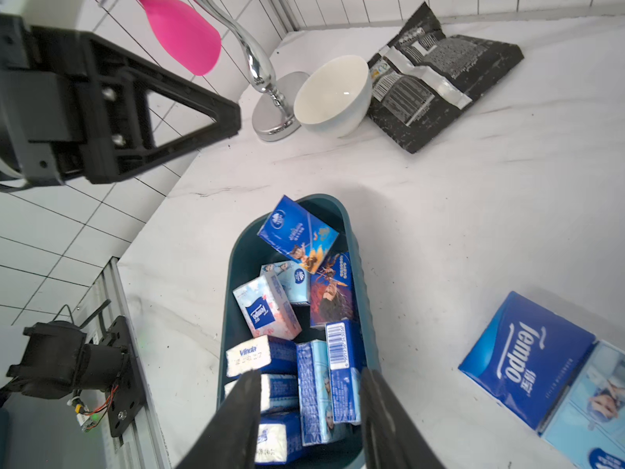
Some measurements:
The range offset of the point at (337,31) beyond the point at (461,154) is 0.259 m.
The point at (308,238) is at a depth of 0.287 m.
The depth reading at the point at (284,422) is 0.214 m.
